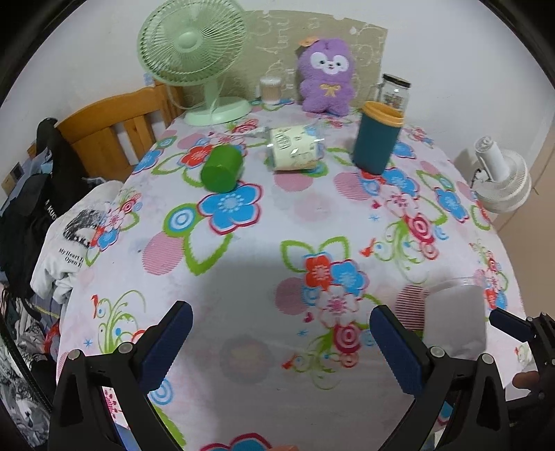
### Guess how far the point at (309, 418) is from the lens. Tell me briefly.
Approximately 13.2 centimeters.

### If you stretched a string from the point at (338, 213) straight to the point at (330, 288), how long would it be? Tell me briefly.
Looks like 10.1 centimeters.

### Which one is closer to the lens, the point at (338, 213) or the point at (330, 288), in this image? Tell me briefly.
It's the point at (330, 288).

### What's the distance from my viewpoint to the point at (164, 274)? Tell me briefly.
It's roughly 20.7 centimeters from the lens.

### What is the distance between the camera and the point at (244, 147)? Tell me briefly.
The camera is 34.7 centimeters from the point at (244, 147).

